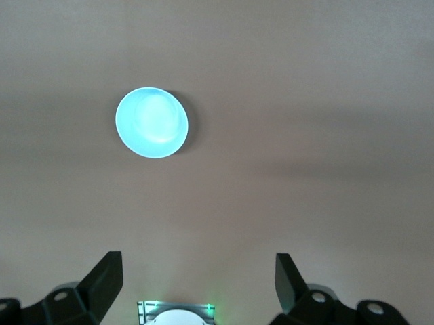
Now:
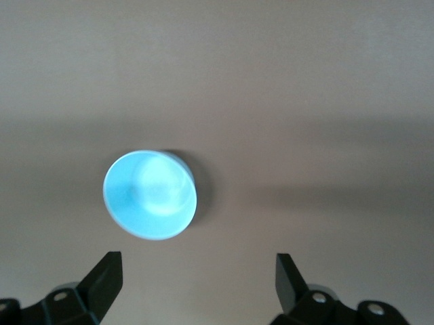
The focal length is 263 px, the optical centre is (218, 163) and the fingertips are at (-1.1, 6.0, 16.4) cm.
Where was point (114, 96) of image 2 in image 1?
[123, 43]
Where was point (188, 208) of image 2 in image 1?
[178, 138]
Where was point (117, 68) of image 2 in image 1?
[126, 20]
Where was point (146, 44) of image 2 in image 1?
[151, 2]
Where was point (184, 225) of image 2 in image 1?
[174, 150]
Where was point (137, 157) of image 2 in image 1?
[143, 92]
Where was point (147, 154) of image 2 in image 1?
[152, 89]
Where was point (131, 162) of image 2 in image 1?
[138, 97]
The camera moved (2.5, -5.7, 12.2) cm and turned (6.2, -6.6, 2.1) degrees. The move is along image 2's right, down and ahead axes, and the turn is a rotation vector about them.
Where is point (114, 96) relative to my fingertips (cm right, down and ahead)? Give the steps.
In image 1: (123, 43)
Lens distortion: small
Without the rotation = (123, 43) rotated by (-6.2, 6.6, -2.1) degrees = (156, 82)
Shift in x = 156 - 114 = 42 px
Pixels from centre = 156 - 218 = -62 px
Depth = (focal length * move right - pixels from centre * move ahead) / shift = (263 * 2.5 - (-62) * 12.2) / 42 = (657.5 - (-756.4)) / 42 = 1413.9 / 42 = 33.7 cm
Right of the camera = (x - centre x) * depth / focal length = (114 - 218) * 33.7 / 263 = -13.3 cm
Down from the camera = (y - centre y) * depth / focal length = (96 - 163) * 33.7 / 263 = -8.6 cm
Offset = (right, down, depth) - fingertips = (-13.3, -8.6, 33.7) - (-1.1, 6.0, 16.4) = (-12.2, -14.6, 17.3) cm
Between the fingers? no
